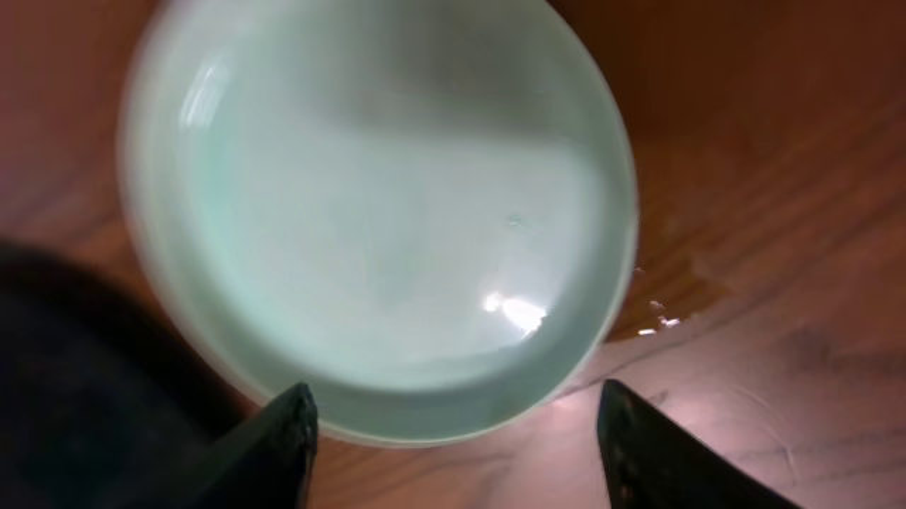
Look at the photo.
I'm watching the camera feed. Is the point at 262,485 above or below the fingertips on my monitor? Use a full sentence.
The point at 262,485 appears below the fingertips in the picture.
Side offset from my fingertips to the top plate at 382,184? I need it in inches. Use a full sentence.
The lateral offset of the top plate at 382,184 from the gripper fingertips is 1.1 in to the left.
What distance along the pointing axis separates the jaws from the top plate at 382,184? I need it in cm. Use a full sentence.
Looking down the gripper's axis, the fingertips are behind the top plate at 382,184 by 11.2 cm.
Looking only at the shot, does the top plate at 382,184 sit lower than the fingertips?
No.
